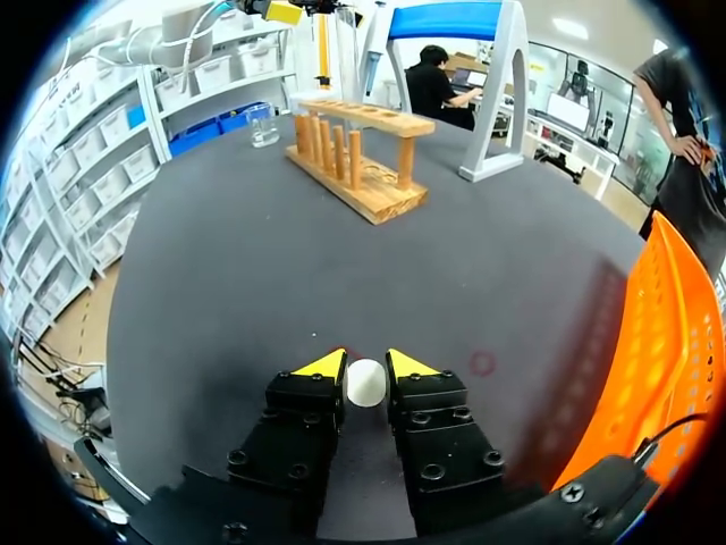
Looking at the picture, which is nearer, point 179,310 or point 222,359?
point 222,359

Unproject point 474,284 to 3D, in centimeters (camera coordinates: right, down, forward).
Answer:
(7.9, 1.4, 16.4)

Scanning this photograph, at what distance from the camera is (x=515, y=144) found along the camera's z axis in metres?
0.302

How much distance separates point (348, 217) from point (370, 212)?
2.4 centimetres

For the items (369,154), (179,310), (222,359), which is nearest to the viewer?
(222,359)

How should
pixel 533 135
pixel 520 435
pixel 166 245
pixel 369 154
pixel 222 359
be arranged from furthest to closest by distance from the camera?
pixel 533 135
pixel 369 154
pixel 166 245
pixel 222 359
pixel 520 435

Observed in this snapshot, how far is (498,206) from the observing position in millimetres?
235

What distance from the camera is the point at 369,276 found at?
0.173m

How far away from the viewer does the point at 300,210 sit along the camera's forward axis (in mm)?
235

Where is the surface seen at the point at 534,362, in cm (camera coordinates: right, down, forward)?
(10.8, 6.3, 11.8)

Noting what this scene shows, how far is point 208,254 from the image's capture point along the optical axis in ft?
0.643

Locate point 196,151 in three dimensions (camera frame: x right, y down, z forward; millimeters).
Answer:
(-477, -316, 486)

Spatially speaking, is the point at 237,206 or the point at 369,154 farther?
the point at 369,154

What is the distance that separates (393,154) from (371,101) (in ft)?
8.716

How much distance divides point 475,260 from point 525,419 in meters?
0.127

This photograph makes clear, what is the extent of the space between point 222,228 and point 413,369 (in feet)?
0.775

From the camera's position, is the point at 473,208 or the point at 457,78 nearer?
the point at 473,208

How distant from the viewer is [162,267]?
0.612ft

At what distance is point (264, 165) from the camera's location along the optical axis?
0.331m

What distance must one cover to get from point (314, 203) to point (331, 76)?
98.76 inches

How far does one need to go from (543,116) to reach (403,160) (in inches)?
70.37

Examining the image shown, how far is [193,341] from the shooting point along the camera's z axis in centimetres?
13.5

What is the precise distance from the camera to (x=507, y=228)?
0.207 m
